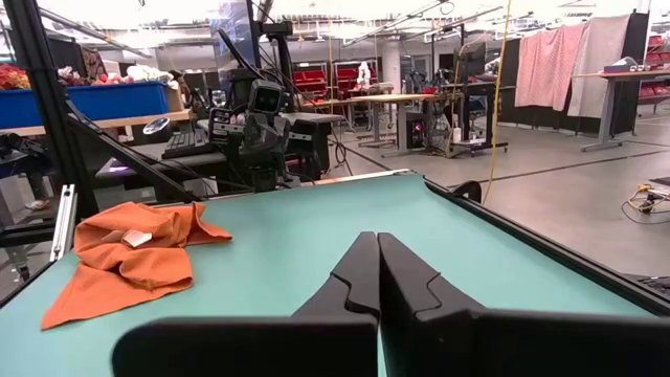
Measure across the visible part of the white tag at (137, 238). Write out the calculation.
Real span ≈ 3.7 cm
Opposite edges: (123, 236), (147, 241)
Apparent span = √((147 - 123)² + (241 - 236)²) = 25 px
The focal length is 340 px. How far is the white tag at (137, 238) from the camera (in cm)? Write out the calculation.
Distance = focal length × real span / apparent span = 340 × 3.7 / 25 = 50.3 cm
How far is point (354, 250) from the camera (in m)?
0.09
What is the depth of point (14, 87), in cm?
201.2
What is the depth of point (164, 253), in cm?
51.4
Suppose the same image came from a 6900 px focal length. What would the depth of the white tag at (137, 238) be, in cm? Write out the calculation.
Distance = focal length × real span / apparent span = 6900 × 3.7 / 25 = 1021.2 cm
